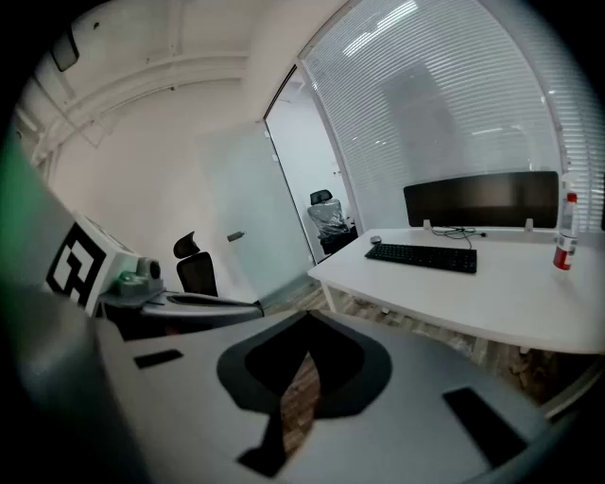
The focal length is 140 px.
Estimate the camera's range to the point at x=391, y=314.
It's about 1065 mm away.

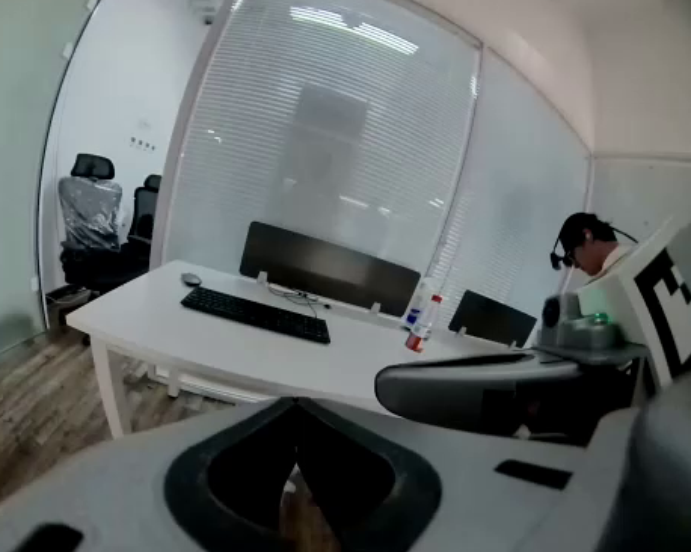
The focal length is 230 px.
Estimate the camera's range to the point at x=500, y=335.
It's about 1333 mm away.

